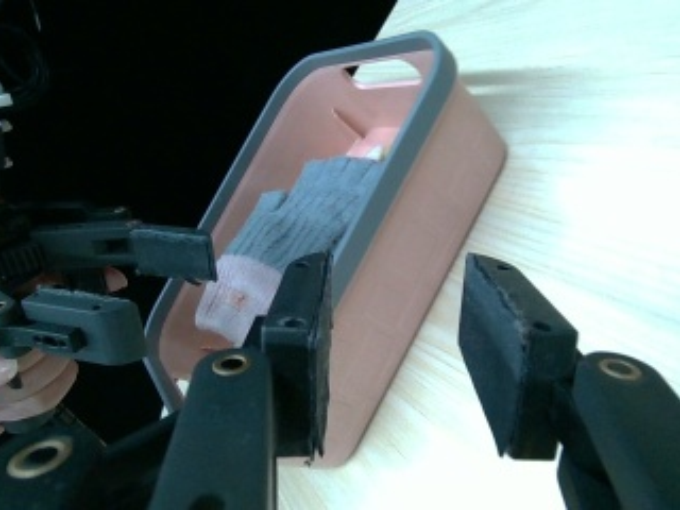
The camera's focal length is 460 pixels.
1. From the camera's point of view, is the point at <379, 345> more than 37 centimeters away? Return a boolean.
False
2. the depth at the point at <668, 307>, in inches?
7.7 inches.
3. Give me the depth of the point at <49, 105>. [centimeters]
82.3 centimeters.
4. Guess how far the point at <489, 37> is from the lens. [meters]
0.360 meters.
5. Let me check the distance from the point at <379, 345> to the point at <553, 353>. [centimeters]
19.9 centimeters.
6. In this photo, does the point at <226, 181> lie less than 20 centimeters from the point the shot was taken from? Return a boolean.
False
